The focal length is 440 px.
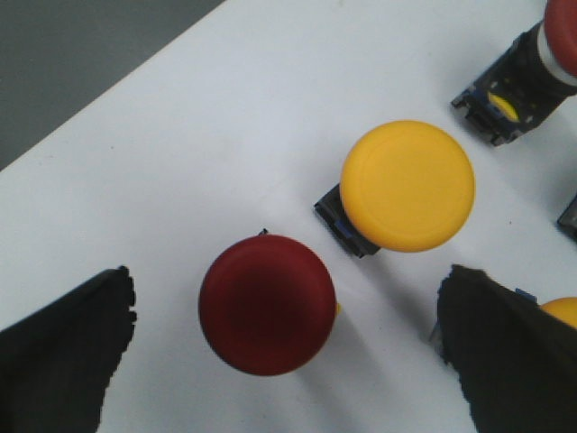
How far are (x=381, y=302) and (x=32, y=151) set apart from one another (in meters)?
0.170

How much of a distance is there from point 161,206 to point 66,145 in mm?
52

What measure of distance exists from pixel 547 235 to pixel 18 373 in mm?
206

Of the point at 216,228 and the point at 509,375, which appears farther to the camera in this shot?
the point at 216,228

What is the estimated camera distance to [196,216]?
199 millimetres

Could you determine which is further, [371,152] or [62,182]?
[62,182]

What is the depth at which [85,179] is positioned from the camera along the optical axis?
7.87 inches

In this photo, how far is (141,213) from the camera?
198mm

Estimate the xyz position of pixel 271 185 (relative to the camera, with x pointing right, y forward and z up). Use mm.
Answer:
(-8, 201, 5)

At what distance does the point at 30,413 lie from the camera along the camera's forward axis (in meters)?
0.070

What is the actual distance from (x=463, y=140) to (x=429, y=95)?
0.086 feet

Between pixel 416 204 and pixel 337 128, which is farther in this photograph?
pixel 337 128

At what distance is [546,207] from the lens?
7.94 inches

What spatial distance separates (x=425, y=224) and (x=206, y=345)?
0.116 metres

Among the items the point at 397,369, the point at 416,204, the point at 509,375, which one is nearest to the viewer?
the point at 509,375

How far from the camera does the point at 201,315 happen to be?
0.124m

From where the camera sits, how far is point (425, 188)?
4.93 inches

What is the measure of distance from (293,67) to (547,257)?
144 mm

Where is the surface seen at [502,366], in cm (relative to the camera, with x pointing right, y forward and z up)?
(4.2, 8.9, -3.4)

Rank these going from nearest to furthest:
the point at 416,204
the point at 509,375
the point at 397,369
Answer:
the point at 509,375, the point at 416,204, the point at 397,369

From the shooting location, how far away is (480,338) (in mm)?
98

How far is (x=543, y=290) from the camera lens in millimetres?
197

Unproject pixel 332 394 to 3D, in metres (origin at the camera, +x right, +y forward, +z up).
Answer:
(0.018, 0.191, -0.085)
